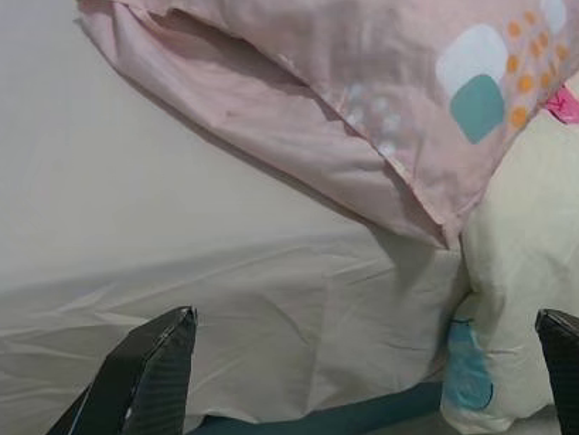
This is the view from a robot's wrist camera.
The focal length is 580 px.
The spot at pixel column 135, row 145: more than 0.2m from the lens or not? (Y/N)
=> Y
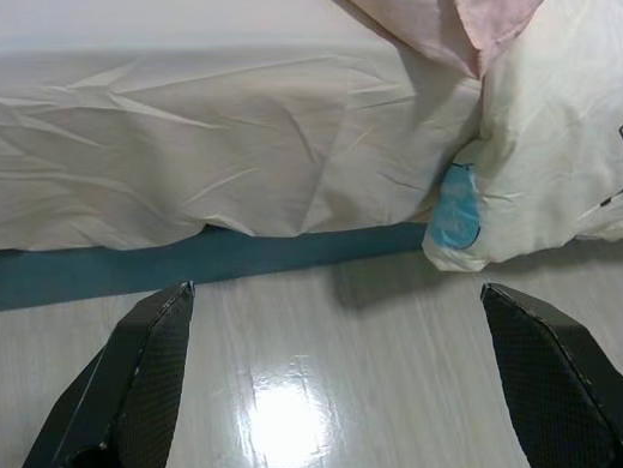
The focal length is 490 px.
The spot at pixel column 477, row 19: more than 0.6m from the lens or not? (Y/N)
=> N
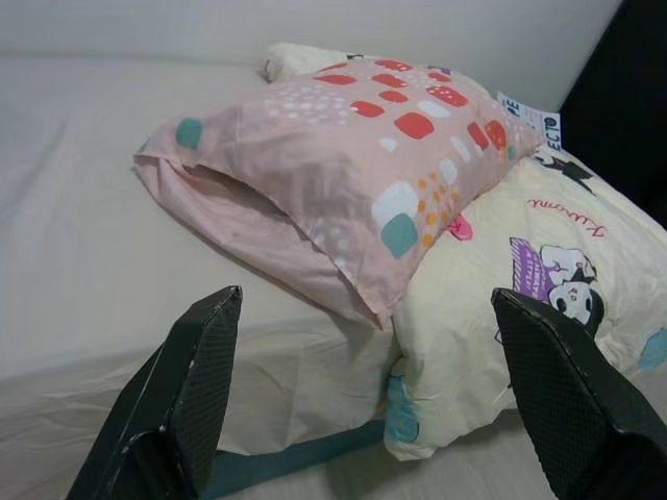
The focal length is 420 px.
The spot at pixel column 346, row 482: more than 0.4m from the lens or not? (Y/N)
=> Y
